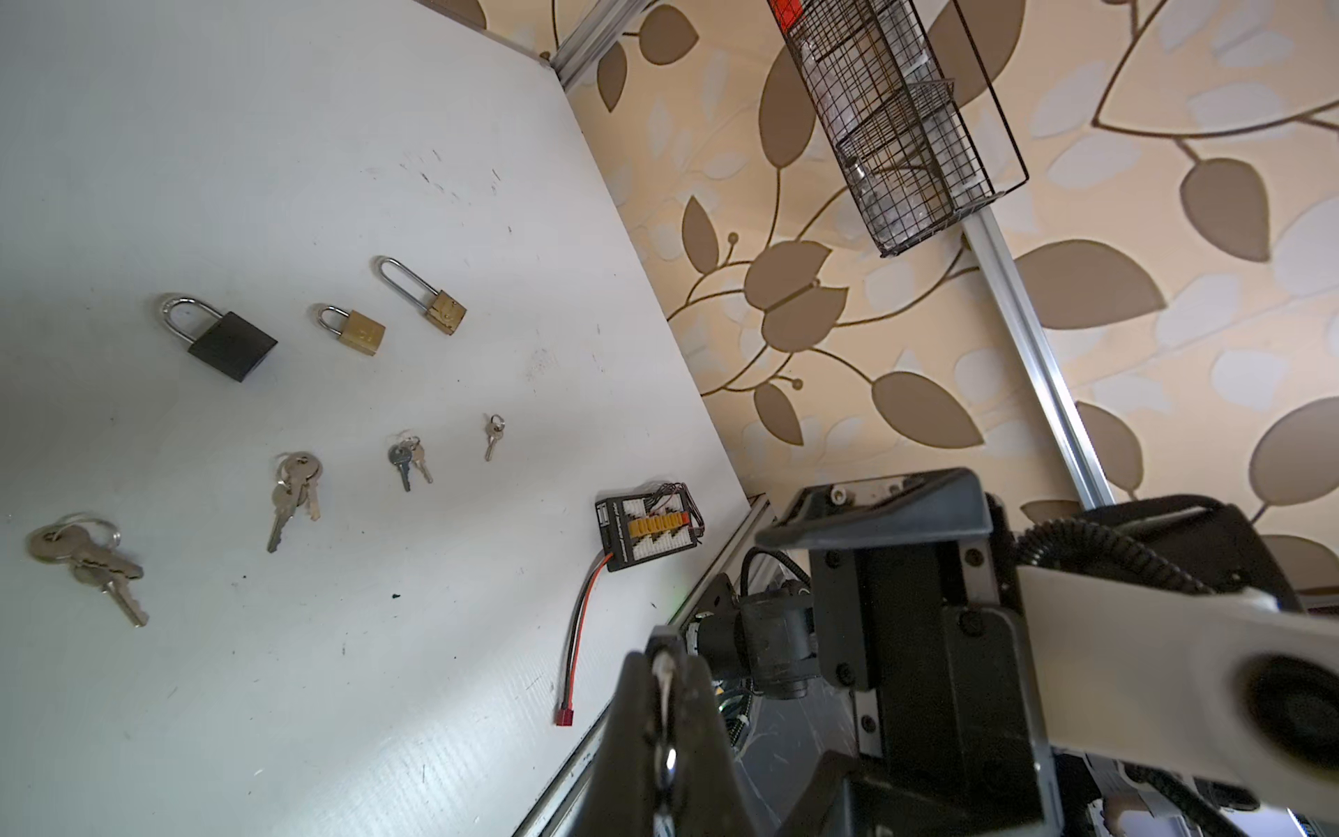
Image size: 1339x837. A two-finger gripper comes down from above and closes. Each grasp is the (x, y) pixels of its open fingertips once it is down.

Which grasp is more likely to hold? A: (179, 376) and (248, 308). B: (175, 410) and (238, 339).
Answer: A

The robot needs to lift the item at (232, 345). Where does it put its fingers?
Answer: [[179, 372], [245, 310]]

